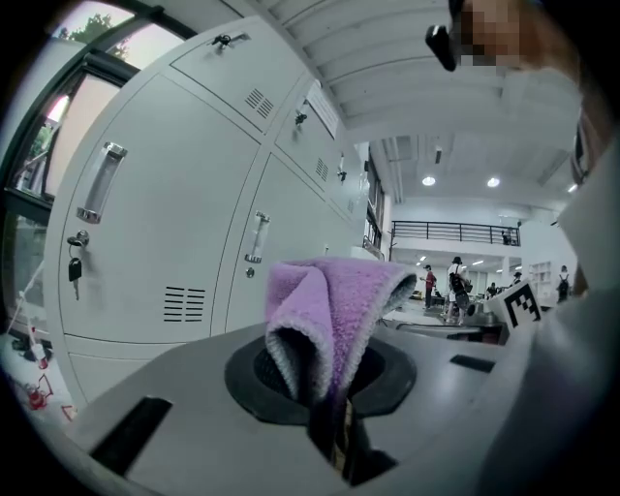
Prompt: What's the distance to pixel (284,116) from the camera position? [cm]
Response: 31.0

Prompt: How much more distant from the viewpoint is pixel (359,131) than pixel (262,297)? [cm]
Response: 102.9

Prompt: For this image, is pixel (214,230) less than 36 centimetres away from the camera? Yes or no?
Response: Yes

